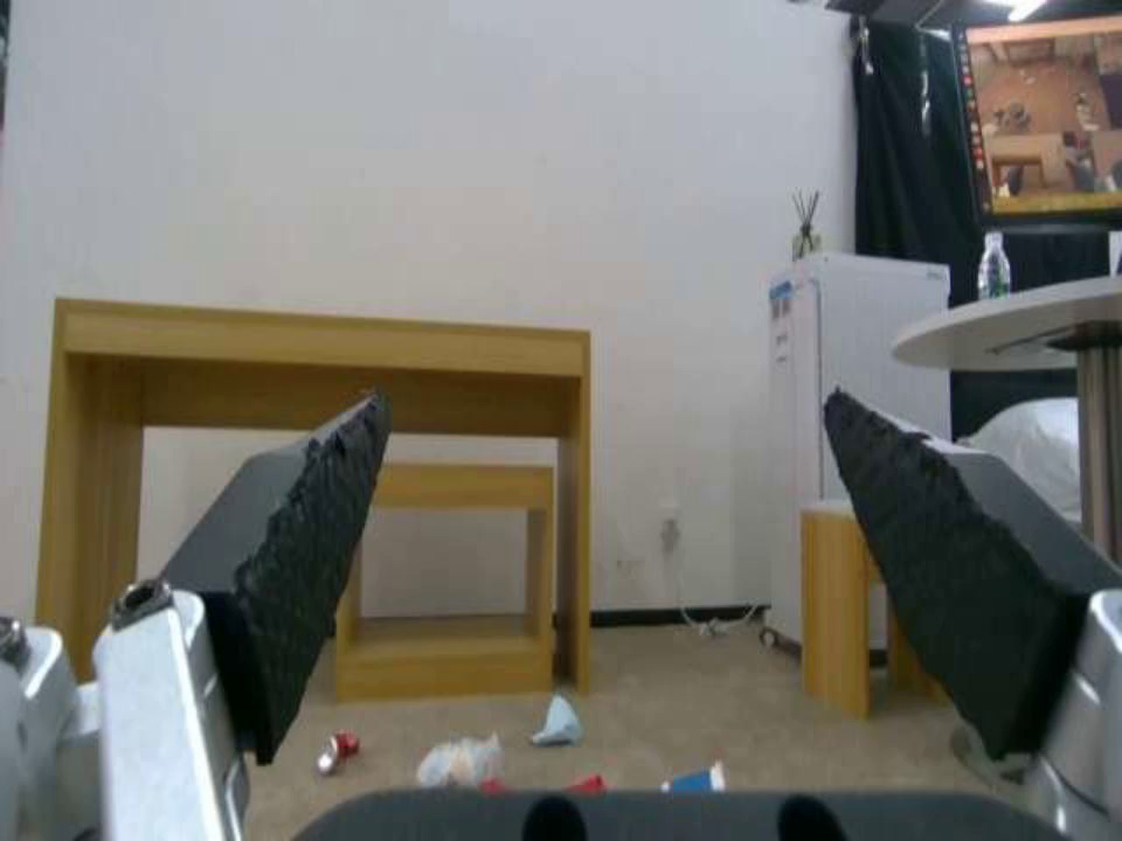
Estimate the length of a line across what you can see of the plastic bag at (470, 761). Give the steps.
Physical size: about 15.8 cm
Edges: (418, 770), (501, 757)
Size in the image = sqrt((501 - 418)^2 + (770 - 757)^2) = 84 px
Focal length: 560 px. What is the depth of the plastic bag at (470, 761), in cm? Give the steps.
Distance = focal length * physical size / size in the image = 560 * 15.8 / 84 = 105.3 cm
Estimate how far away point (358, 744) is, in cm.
121.3
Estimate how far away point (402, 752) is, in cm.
120.7
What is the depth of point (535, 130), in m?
2.268
